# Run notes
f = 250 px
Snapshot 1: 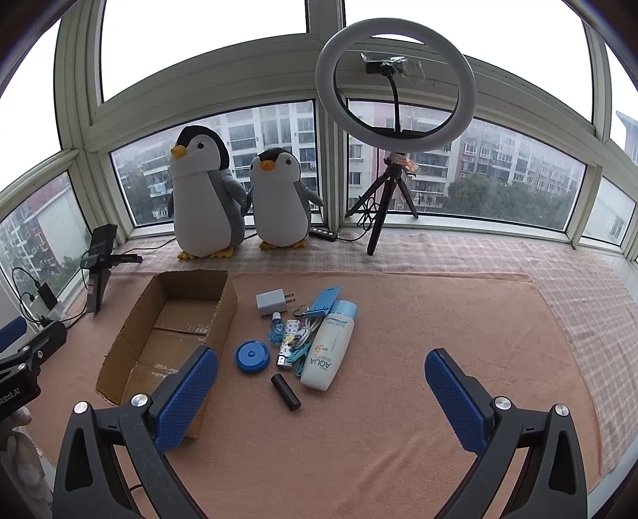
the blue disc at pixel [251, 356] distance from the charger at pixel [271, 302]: 0.11 meters
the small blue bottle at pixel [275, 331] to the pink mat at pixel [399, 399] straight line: 0.21 meters
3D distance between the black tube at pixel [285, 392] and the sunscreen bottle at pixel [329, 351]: 0.08 meters
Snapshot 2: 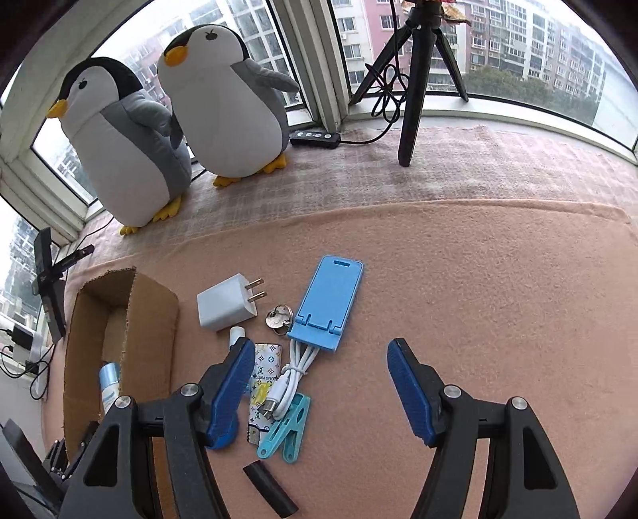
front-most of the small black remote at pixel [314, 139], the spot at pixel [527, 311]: The spot at pixel [527, 311]
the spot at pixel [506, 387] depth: 0.12 meters
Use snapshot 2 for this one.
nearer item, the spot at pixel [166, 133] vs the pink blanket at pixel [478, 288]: The pink blanket at pixel [478, 288]
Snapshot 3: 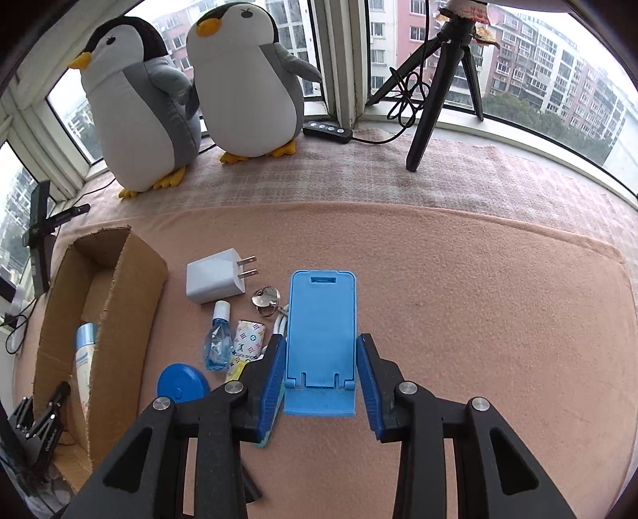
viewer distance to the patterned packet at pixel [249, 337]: 0.17 meters
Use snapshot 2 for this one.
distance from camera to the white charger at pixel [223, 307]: 0.18 meters
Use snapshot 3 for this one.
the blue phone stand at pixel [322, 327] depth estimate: 0.12 meters
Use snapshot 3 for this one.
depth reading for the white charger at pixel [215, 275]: 0.18 meters
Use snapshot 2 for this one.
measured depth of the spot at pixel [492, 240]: 0.18 meters
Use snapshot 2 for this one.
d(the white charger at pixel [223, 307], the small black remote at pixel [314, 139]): 0.25 meters
